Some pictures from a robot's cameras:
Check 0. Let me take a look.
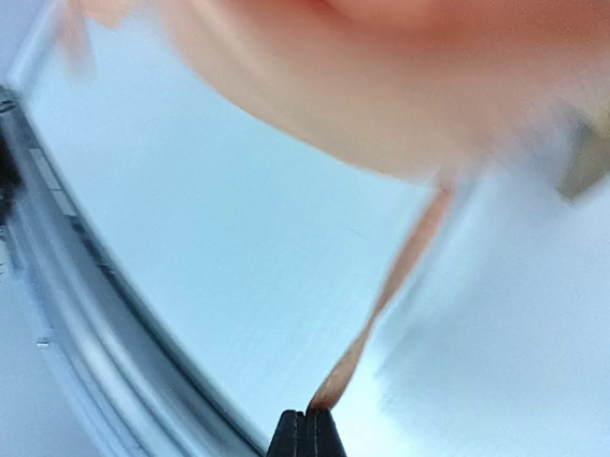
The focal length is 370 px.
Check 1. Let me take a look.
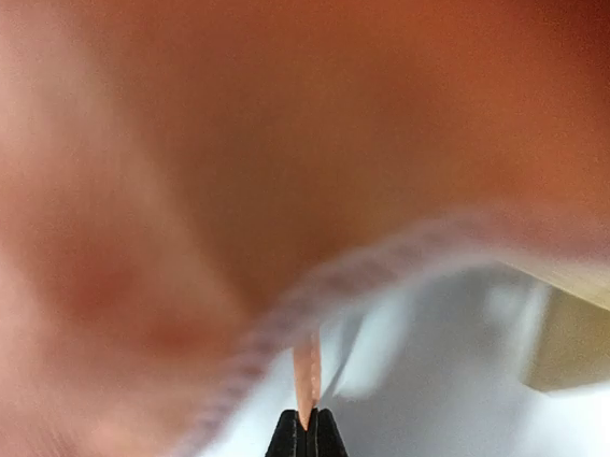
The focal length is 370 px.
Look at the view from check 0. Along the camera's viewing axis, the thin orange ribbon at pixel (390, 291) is 15.9 centimetres out.
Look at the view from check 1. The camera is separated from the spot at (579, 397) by 9.0 centimetres.
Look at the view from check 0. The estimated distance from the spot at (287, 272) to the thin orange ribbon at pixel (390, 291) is 5.2 centimetres.
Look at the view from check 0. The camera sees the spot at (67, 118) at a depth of 31.6 centimetres.
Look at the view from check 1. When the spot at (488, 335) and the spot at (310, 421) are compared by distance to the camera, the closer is the spot at (310, 421).
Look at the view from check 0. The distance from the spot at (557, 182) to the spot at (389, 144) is 7.9 centimetres.
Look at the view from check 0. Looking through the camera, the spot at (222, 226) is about 20.4 centimetres away.
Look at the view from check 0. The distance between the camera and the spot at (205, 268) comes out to 20.5 centimetres.
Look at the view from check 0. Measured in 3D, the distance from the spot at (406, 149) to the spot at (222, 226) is 10.7 centimetres.
